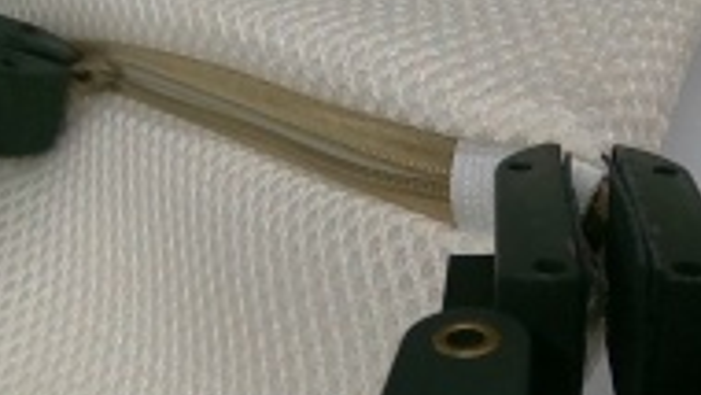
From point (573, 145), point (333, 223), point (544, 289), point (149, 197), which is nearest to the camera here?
point (544, 289)

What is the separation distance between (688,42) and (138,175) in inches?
4.49

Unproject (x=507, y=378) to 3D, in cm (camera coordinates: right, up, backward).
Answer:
(1.3, -1.5, -6.5)

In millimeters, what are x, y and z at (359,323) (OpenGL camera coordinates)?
(2, -20, -132)

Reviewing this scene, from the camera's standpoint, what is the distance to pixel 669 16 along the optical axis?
5.52 inches

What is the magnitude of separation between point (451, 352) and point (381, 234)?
65 millimetres

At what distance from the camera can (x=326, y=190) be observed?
148 mm

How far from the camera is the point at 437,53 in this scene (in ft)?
0.457

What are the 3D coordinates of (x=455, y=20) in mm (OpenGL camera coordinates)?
(21, 35, -158)

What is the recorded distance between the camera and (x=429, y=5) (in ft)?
0.545

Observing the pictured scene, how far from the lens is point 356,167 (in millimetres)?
147

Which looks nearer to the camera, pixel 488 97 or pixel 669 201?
pixel 669 201

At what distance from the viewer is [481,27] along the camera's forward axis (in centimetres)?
15.1

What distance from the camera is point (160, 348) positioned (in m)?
0.155

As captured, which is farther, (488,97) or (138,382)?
(138,382)

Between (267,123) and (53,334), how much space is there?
0.057 meters

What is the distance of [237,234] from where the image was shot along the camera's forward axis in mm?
157

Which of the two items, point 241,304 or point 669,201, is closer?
point 669,201

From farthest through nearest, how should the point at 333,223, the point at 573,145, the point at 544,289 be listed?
1. the point at 333,223
2. the point at 573,145
3. the point at 544,289

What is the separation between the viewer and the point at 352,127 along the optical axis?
0.146 m

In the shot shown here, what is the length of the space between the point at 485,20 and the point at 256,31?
45mm

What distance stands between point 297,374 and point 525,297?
0.225 ft

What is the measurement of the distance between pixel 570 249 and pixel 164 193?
111 mm
